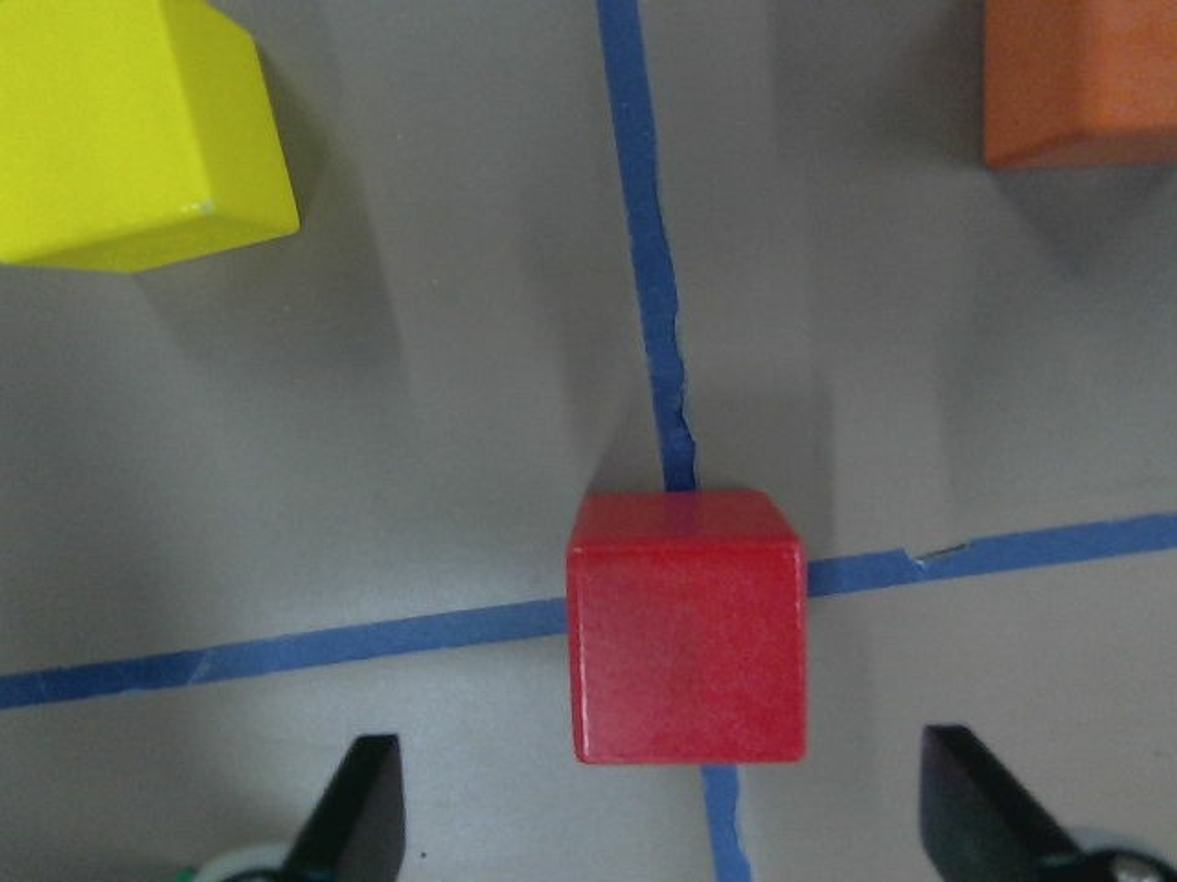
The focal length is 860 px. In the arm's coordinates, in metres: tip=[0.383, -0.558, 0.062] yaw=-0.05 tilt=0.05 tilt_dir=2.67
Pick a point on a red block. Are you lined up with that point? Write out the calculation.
Red block: pixel (686, 625)
Spot straight below the gripper: (653, 710)
Gap right in the image ≈ 0.007 m
Gap up in the image ≈ 0.018 m
Image right, in the arm's axes = (cos(yaw), sin(yaw)) = (cos(-0.05), sin(-0.05)) = (0.999, -0.050)
Image up, in the arm's axes = (-sin(yaw), cos(yaw)) = (0.050, 0.999)
Move = gap right · image right + gap up · image up = 0.007 · (0.999, -0.050) + 0.018 · (0.050, 0.999) = (0.008, 0.018) m
Goal = tip + move = (0.383, -0.558) + (0.008, 0.018) = (0.391, -0.540) m
Length of the move = √(0.008² + 0.018²) = 0.01970 m
Lined up (within 0.02 m)? 0.01970 < 0.02, so yes
